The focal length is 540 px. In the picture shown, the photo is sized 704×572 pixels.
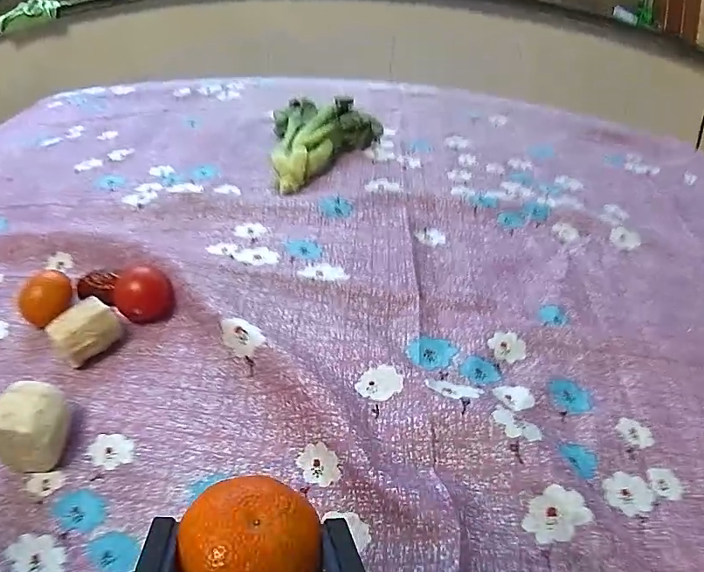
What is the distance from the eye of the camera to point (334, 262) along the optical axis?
1.033 feet

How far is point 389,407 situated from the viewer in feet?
0.727

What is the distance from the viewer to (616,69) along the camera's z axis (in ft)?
3.660

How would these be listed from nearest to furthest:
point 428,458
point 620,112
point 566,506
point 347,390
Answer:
point 566,506, point 428,458, point 347,390, point 620,112

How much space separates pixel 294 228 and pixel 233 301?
3.77 inches

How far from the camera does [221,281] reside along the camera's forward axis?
277 mm

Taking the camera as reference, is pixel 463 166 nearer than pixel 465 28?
Yes

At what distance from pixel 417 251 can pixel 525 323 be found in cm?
8.2

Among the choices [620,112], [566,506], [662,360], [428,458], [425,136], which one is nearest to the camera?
[566,506]

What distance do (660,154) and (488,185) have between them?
30.4 centimetres

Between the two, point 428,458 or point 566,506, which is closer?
point 566,506

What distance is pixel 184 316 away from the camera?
26.8 cm

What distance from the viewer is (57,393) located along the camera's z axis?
199 mm

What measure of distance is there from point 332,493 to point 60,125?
0.570 metres

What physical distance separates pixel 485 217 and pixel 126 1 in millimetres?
1212

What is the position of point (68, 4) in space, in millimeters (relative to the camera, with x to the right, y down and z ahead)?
(-683, -792, 1147)

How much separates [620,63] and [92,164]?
3.897 ft

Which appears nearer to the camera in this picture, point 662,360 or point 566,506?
point 566,506

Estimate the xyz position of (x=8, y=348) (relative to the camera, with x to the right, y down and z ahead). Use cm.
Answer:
(-18.7, 2.8, 25.1)

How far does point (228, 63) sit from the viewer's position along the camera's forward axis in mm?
1235

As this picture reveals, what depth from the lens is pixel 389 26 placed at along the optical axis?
1.154 metres

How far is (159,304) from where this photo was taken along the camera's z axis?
0.260 metres

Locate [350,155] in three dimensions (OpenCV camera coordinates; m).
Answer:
(0.002, -0.112, 0.451)
